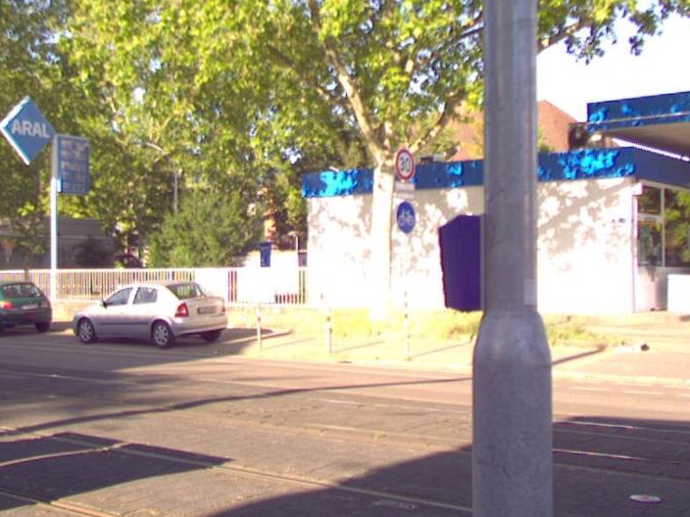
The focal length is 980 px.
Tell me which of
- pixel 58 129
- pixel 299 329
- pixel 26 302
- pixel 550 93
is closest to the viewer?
pixel 550 93

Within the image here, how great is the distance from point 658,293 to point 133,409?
708 inches

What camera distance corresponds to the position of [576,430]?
339 inches

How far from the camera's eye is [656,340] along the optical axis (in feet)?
64.2

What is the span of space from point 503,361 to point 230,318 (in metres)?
9.91

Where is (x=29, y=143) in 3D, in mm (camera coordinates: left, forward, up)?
(9913, 29882, 3519)

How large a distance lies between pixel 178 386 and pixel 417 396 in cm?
295

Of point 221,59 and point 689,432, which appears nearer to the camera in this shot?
point 689,432

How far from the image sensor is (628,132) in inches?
966

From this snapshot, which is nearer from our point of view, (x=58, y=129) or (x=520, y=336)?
(x=520, y=336)

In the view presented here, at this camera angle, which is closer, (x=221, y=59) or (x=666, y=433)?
(x=666, y=433)

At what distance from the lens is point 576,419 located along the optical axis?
30.4 feet

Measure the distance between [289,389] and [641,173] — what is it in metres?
14.5

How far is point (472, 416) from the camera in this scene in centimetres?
937

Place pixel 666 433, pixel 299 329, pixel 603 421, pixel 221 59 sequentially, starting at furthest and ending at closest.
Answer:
pixel 299 329, pixel 221 59, pixel 603 421, pixel 666 433

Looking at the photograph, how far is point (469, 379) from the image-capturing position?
1473 centimetres

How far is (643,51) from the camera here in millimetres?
21367

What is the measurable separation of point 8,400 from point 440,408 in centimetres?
472

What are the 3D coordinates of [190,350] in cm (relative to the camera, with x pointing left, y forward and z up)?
(340, 2122, -195)

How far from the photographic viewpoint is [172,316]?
20782mm

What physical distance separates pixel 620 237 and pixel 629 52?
4.45 meters

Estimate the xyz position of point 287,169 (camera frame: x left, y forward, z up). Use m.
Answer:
(3.55, 58.94, 5.20)

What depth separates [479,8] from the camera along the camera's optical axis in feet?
6.30
